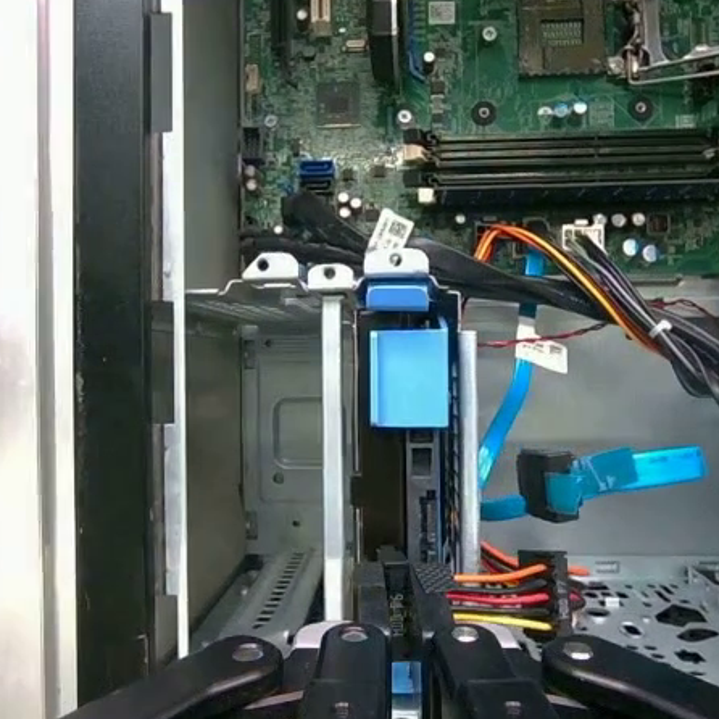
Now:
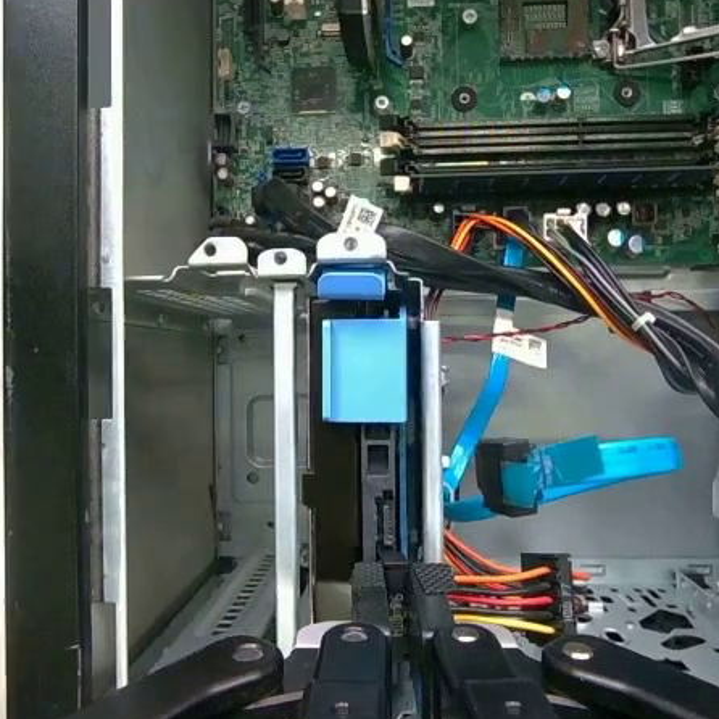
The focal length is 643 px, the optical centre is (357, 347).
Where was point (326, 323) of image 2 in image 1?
[374, 333]
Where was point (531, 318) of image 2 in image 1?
[550, 324]
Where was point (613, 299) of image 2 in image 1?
[630, 307]
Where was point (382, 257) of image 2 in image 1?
[425, 271]
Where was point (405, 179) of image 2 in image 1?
[429, 191]
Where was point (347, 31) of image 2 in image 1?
[377, 50]
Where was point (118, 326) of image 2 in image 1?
[179, 336]
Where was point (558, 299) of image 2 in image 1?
[578, 307]
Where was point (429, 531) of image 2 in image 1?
[467, 530]
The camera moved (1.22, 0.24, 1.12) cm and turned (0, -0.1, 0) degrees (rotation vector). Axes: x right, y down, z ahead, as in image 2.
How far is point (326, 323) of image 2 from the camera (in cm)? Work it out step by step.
Match in image 1: (374, 333)
Lens distortion: small
Corrected for the turn = (374, 333) rotated by (0, 0.1, 0) degrees = (375, 333)
Parallax in x = 375 - 326 = 49 px
Pixels from centre = 375 - 357 = 18 px
Depth = (focal length * move right - pixels from centre * move ahead) / parallax = (643 * 1.22 - 18 * 1.12) / 49 = (784.46 - 20.16) / 49 = 764.3 / 49 = 15.6 cm
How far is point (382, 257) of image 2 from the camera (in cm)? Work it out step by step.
Match in image 1: (425, 271)
Lens distortion: small
Corrected for the turn = (425, 271) rotated by (0, 0.1, 0) degrees = (426, 271)
Parallax in x = 426 - 382 = 44 px
Pixels from centre = 426 - 357 = 69 px
Depth = (focal length * move right - pixels from centre * move ahead) / parallax = (643 * 1.22 - 69 * 1.12) / 44 = (784.46 - 77.28) / 44 = 707.18 / 44 = 16.1 cm
